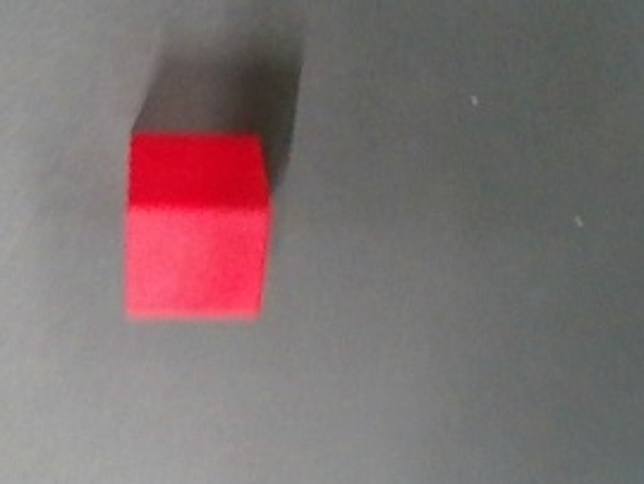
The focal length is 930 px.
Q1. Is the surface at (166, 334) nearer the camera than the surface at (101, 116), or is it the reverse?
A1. surface at (101, 116)

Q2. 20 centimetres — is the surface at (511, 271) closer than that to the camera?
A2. No

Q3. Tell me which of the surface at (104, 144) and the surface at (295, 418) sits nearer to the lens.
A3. surface at (104, 144)

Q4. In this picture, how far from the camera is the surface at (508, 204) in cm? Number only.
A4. 28.8

